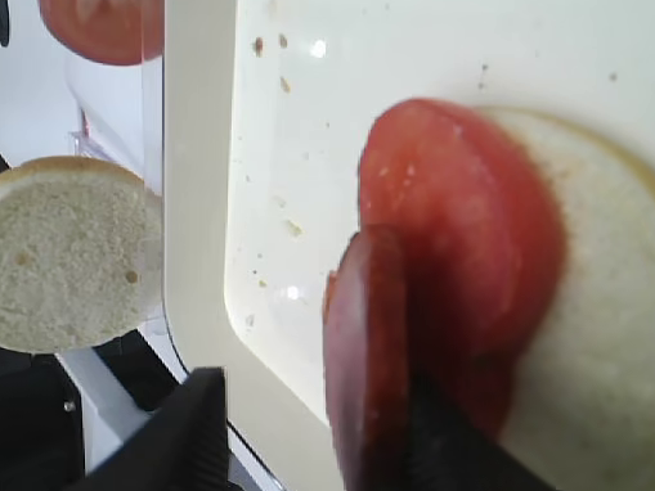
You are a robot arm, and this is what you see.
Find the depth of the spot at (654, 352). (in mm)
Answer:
Around 111 millimetres
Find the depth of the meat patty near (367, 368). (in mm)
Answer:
Around 105 millimetres
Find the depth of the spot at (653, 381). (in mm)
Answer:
Around 112 millimetres
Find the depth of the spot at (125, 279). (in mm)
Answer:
Around 285 millimetres
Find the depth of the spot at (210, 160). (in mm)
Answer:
Around 243 millimetres
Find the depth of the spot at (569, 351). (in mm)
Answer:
Around 123 millimetres
